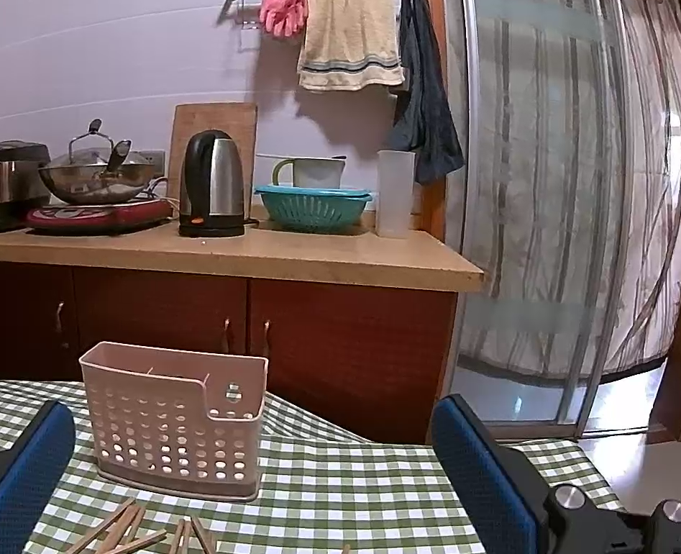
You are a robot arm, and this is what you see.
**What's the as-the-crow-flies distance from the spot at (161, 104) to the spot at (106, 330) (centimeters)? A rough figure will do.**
I'd say 78cm.

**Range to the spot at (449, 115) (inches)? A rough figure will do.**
45in.

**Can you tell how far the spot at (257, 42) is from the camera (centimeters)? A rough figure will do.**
It's roughly 118cm from the lens.

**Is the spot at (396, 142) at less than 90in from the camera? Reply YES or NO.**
YES

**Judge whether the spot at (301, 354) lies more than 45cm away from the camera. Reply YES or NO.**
YES

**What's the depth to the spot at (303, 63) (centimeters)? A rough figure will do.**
Roughly 113cm from the viewpoint.

